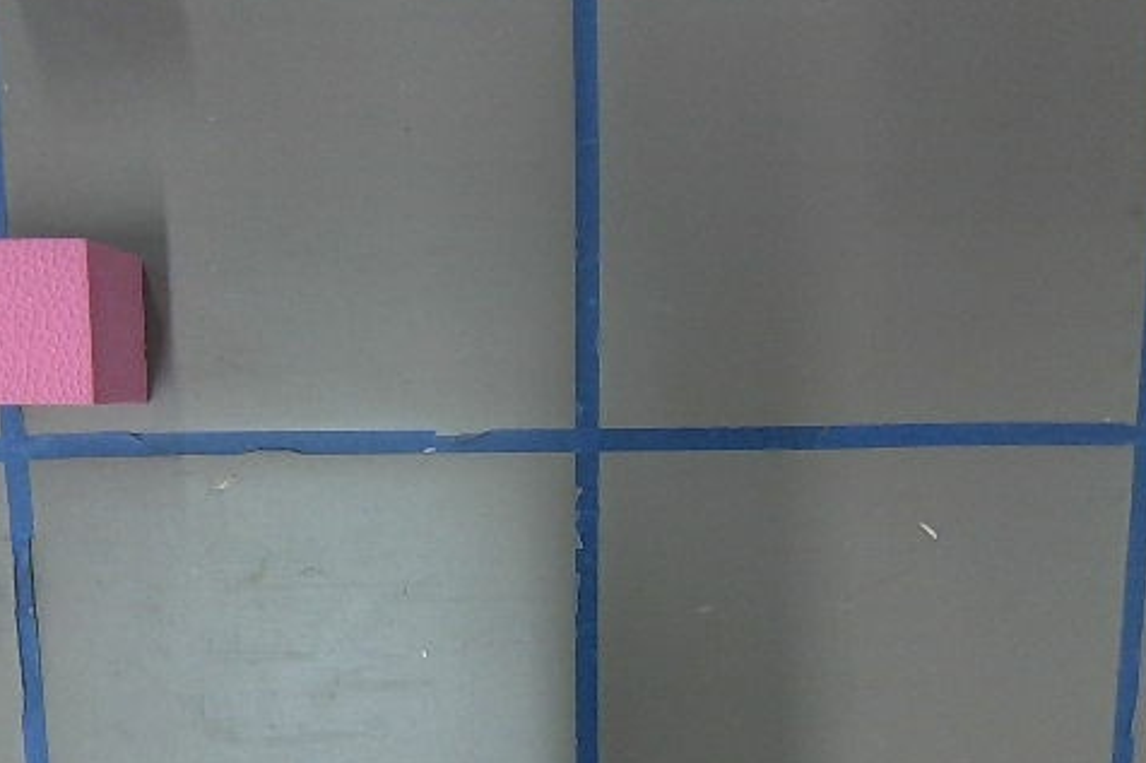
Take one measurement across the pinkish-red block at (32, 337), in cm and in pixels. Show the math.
Physical size: about 5.8 cm
Endpoints: (32, 239), (32, 403)
Size in pixels = 403 - 239 = 164 px
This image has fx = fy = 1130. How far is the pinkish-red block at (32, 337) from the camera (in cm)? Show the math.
Depth = focal length * physical size / size in pixels = 1130 * 5.8 / 164 = 40.0 cm
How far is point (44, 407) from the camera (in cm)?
46.9
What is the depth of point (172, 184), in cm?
45.7
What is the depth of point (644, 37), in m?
0.453
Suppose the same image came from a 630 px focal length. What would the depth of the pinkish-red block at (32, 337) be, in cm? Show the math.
Depth = focal length * physical size / size in pixels = 630 * 5.8 / 164 = 22.3 cm
